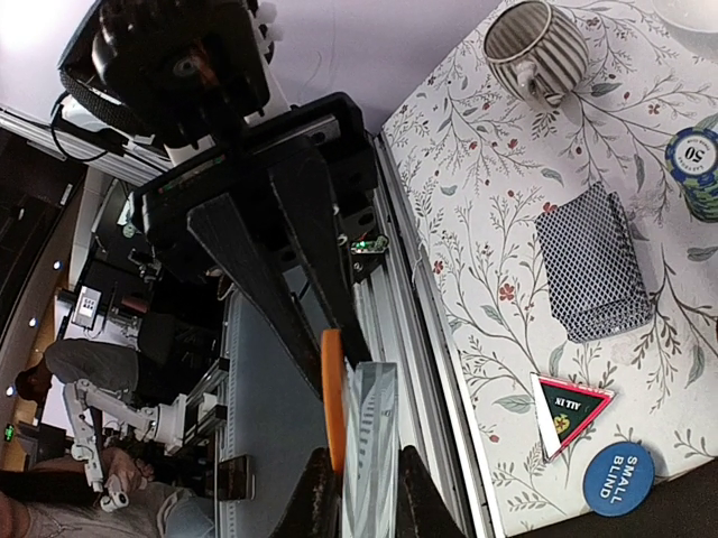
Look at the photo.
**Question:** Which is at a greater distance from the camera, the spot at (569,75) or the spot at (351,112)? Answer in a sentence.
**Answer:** It would be the spot at (569,75).

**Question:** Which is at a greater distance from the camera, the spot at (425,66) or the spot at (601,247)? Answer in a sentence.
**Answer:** It would be the spot at (425,66).

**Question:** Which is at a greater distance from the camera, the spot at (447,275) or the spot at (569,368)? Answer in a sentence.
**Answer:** It would be the spot at (447,275).

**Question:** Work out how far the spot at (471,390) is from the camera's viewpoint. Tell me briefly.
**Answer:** About 29.9 centimetres.

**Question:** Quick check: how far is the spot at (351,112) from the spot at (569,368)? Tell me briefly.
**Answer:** 22.2 centimetres

